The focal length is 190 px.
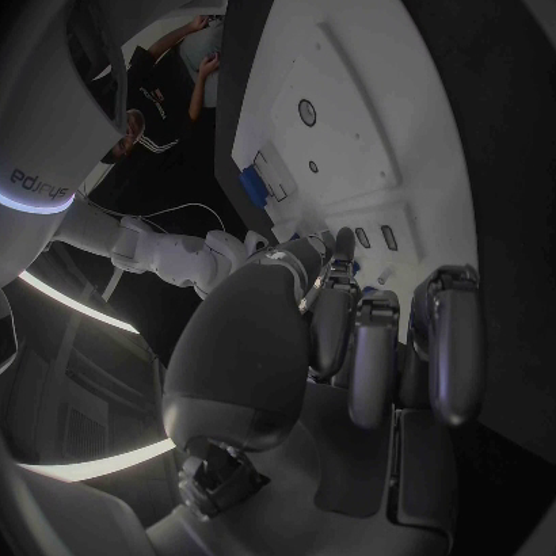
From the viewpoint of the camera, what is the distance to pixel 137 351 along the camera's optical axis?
7.374 feet

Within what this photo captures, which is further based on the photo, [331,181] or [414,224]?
[331,181]

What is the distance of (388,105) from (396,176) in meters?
0.043

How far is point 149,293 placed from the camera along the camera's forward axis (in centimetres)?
117.2

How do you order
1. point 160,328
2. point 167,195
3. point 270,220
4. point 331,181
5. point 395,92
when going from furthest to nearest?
point 160,328 > point 167,195 > point 270,220 > point 331,181 > point 395,92

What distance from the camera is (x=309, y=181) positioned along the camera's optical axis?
20.3cm

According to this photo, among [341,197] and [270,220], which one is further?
[270,220]

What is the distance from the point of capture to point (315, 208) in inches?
9.63

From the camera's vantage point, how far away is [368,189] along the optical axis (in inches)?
5.52

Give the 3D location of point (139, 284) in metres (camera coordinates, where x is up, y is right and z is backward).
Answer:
(-0.038, -1.006, -1.128)

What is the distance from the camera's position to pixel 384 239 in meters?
0.157

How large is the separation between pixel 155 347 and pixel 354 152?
159.6 centimetres

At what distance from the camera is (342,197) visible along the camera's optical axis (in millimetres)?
175

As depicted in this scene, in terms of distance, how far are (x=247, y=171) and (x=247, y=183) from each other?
0.058 feet

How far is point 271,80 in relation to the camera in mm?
152

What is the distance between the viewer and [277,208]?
0.353 m

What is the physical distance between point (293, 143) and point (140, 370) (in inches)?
126.01

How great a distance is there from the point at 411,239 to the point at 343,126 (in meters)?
0.094

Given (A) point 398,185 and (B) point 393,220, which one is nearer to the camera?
(A) point 398,185

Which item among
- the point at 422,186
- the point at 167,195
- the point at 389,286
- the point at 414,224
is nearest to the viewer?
the point at 422,186

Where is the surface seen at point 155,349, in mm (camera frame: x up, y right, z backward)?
(-443, -968, -1236)

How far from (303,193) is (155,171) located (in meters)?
1.186

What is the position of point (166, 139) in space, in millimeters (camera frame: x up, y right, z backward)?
(690, -724, -926)
